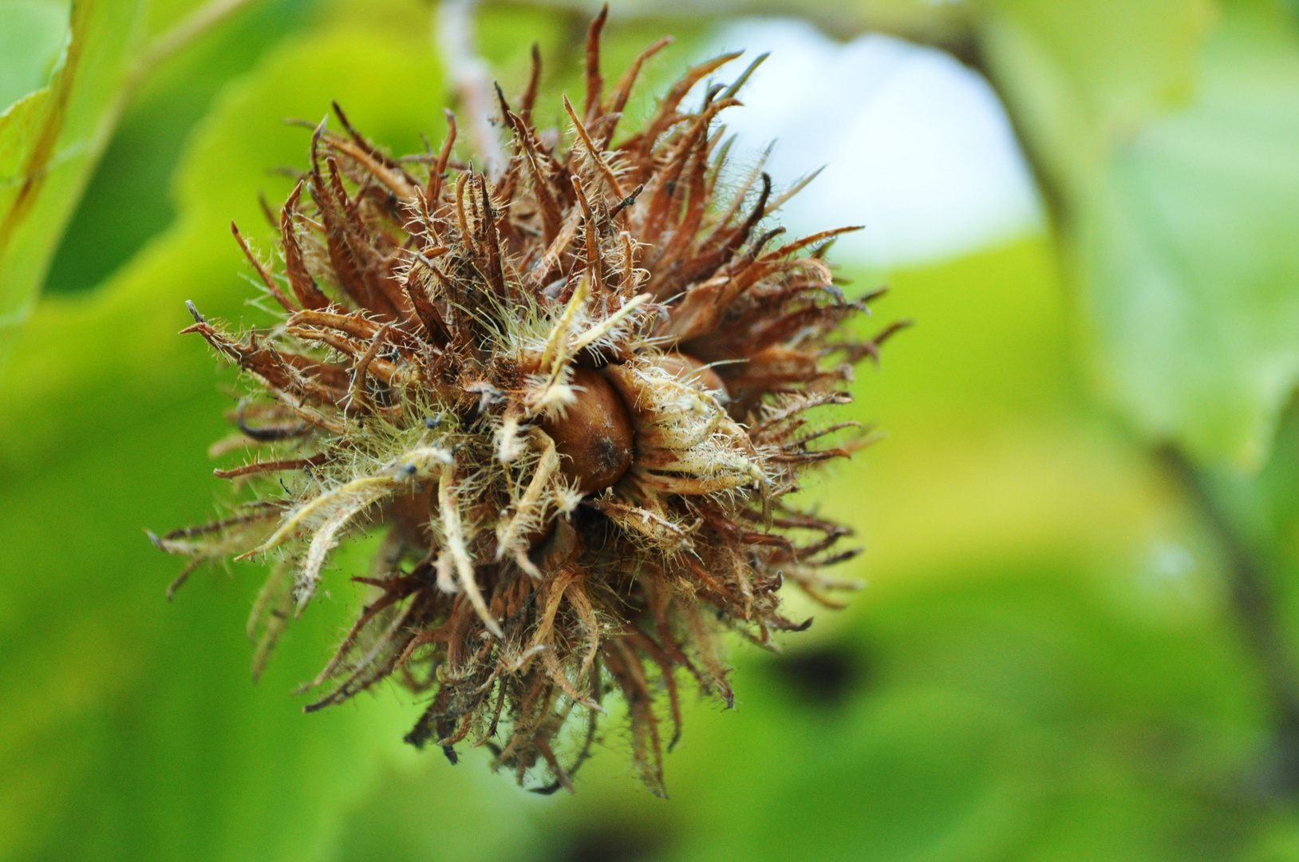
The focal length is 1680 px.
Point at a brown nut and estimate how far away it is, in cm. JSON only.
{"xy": [593, 433], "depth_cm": 14.6}
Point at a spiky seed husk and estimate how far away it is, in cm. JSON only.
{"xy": [541, 424], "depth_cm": 14.7}
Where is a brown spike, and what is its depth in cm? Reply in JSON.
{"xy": [295, 256], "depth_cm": 15.3}
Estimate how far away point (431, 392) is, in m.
0.15
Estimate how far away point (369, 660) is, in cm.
15.4
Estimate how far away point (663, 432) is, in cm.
14.8
